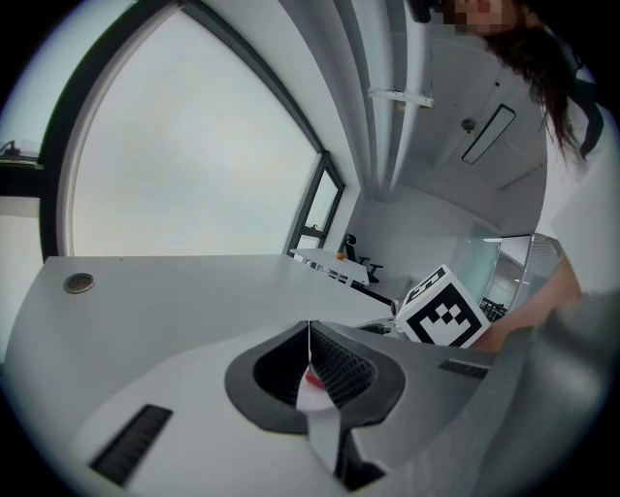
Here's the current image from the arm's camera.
Operator: Quick one: depth of the spot at x=404, y=186, in m?
Robot: Roughly 2.79 metres.
Operator: What's the distance from my viewpoint to the spot at x=426, y=239, in m?
Robot: Roughly 2.77 metres.
Operator: is the camera less than 6.2 metres away from the spot at x=394, y=267
Robot: Yes.
Operator: The spot at x=394, y=267 to the spot at x=422, y=334, how far, in m?
Robot: Roughly 3.36 metres.
Operator: Of the spot at x=426, y=132 and the spot at x=397, y=243, which one is farther from the camera?
Robot: The spot at x=397, y=243.
Operator: Which is closer: the spot at x=375, y=207, the spot at x=422, y=334?
Robot: The spot at x=422, y=334.
Operator: What is the true 3D distance from the spot at x=426, y=239 to the spot at x=375, y=207, in m?
Robot: Roughly 1.39 metres.
